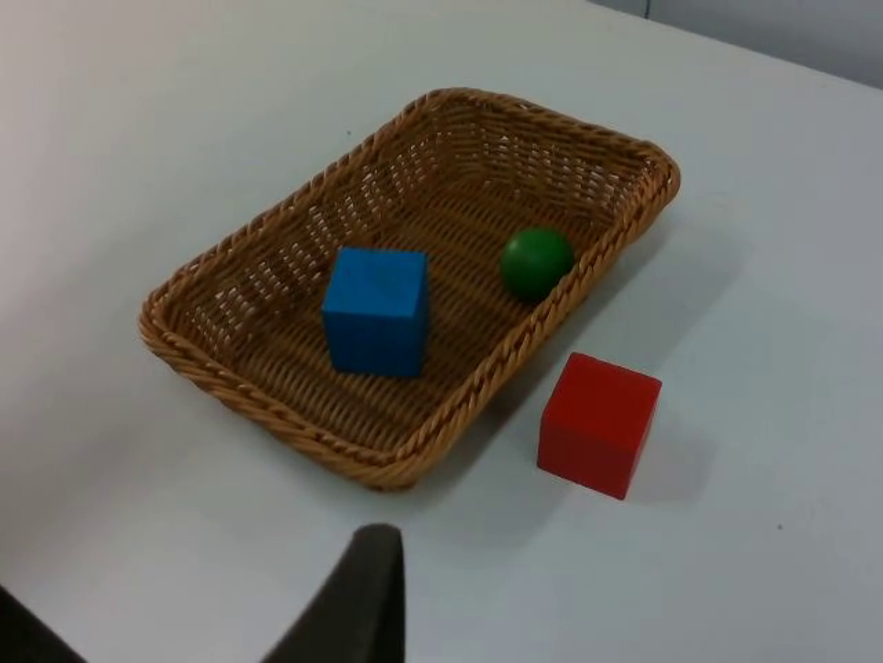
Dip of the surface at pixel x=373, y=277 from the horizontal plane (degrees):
1°
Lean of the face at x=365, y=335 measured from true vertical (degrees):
1°
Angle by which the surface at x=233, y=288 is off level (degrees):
73°
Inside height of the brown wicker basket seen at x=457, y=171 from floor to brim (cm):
5.2 centimetres
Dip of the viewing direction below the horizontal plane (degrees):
48°
